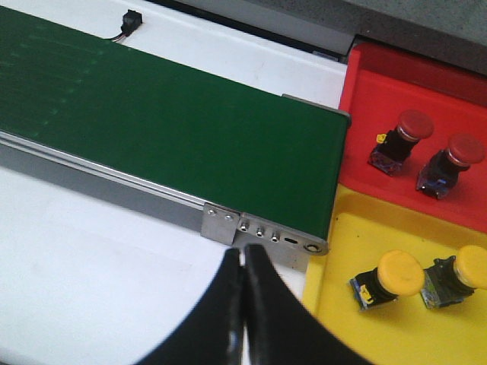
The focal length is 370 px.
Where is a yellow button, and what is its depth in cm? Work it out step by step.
Location: (399, 271)
Opposite edges: (377, 272), (423, 272)
Size in the image = 423 - 377 = 46 px
Real size ≈ 3.8 cm
Depth = focal length × real size / size in the image = 370 × 3.8 / 46 = 30.6 cm
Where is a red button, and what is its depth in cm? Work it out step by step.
Location: (415, 123)
Opposite edges: (400, 116), (432, 132)
Size in the image = √((432 - 400)² + (132 - 116)²) = 36 px
Real size ≈ 3.7 cm
Depth = focal length × real size / size in the image = 370 × 3.7 / 36 = 38.0 cm
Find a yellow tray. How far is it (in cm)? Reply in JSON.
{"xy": [401, 332], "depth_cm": 35.3}
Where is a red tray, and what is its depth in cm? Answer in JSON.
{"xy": [389, 81], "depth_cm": 53.8}
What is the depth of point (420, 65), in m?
0.510
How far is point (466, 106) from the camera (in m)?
0.528
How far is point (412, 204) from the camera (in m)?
0.393
